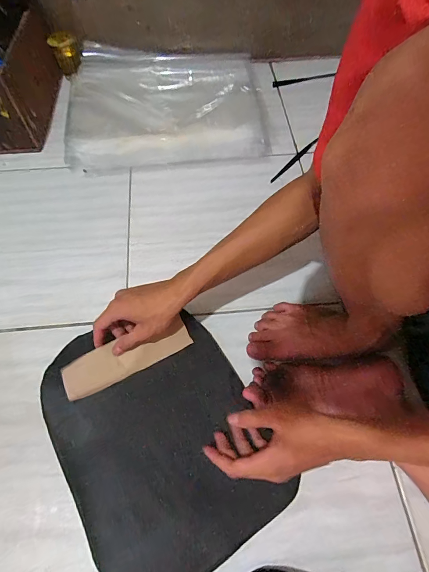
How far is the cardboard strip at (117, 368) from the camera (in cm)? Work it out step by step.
Edges: (64, 386), (185, 326)
True size ≈ 20.4 cm
Size in the image = √((185 - 64)² + (386 - 326)²) = 135 px
Focal length ≈ 340 px
Depth = focal length × true size / size in the image = 340 × 20.4 / 135 = 51.4 cm
